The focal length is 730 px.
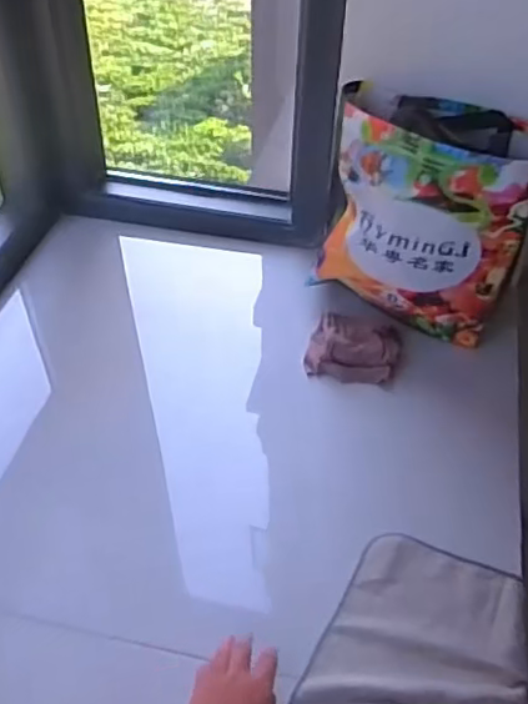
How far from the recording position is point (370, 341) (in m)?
1.051

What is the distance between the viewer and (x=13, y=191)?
1.249 m

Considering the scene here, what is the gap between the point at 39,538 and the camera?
1623mm

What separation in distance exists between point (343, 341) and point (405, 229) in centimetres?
19.4

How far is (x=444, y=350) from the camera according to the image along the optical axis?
1.124 meters

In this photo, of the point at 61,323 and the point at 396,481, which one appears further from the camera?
the point at 61,323

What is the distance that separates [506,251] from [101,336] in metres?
1.026

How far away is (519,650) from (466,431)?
0.308 metres

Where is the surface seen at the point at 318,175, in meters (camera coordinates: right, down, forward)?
(0.085, -0.273, 1.113)

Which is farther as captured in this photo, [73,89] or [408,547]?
[73,89]

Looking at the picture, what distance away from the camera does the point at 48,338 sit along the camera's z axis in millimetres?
1618

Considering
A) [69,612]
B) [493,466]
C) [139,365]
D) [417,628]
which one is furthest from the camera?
[139,365]

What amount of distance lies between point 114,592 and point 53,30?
116.0 cm

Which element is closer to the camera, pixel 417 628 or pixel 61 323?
pixel 417 628

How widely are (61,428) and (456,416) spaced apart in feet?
3.221

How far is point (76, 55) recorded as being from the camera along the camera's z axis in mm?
1198

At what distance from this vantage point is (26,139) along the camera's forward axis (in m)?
1.200

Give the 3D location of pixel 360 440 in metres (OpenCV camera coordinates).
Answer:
(0.142, 0.129, 1.075)

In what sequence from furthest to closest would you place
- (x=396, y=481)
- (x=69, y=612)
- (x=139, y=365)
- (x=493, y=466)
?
(x=139, y=365), (x=69, y=612), (x=396, y=481), (x=493, y=466)

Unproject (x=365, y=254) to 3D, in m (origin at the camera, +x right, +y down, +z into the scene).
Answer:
(0.142, -0.138, 1.015)

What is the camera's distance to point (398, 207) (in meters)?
0.952

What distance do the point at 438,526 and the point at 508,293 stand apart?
0.366 m

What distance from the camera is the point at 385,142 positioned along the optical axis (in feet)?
3.033
